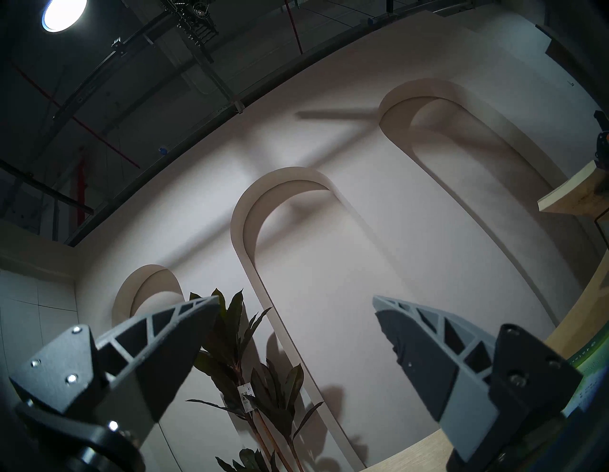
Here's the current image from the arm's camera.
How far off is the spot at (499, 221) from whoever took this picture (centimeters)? 131.2
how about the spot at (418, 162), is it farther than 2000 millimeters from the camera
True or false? false
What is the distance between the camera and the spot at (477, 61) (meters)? 1.517
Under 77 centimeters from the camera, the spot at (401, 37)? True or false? false
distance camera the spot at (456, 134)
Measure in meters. 1.586
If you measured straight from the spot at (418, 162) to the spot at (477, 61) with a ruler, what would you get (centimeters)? 110.3
